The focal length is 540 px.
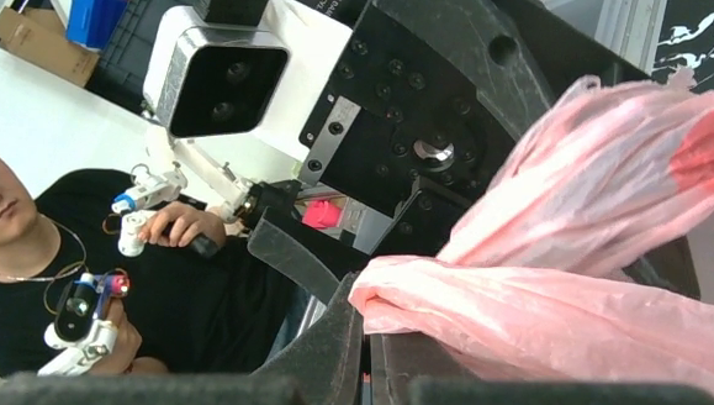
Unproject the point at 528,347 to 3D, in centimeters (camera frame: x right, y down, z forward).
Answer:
(3.2, 2.7, 9.8)

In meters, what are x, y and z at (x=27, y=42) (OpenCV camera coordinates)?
(-1.212, -0.587, 2.004)

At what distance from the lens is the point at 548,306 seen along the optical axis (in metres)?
0.104

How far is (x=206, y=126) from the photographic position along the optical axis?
195 millimetres

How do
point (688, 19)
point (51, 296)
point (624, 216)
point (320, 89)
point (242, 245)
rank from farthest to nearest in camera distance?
point (242, 245) > point (51, 296) > point (688, 19) > point (320, 89) > point (624, 216)

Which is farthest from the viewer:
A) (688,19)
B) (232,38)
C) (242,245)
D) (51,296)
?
(242,245)

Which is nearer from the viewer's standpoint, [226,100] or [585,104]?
[585,104]

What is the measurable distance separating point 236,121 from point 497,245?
119 mm

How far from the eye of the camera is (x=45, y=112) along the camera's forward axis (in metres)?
2.072

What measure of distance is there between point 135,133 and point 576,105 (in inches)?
91.64

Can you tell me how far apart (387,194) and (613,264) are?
0.115 m

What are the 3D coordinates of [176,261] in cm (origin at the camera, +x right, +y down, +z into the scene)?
(-38.1, 12.5, 114.4)

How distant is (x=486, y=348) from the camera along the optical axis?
0.098 meters

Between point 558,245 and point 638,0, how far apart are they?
646 millimetres

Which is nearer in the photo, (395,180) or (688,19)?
(395,180)

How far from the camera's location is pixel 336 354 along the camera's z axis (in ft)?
0.288

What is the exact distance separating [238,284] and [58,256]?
359 millimetres

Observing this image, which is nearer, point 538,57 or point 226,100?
point 538,57

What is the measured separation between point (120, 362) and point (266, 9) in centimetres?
97.7

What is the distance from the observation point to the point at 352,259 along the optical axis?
218 millimetres

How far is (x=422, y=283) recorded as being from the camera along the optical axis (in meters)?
0.105

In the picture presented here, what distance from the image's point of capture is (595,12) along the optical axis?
2.255ft

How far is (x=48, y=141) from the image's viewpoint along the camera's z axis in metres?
2.079
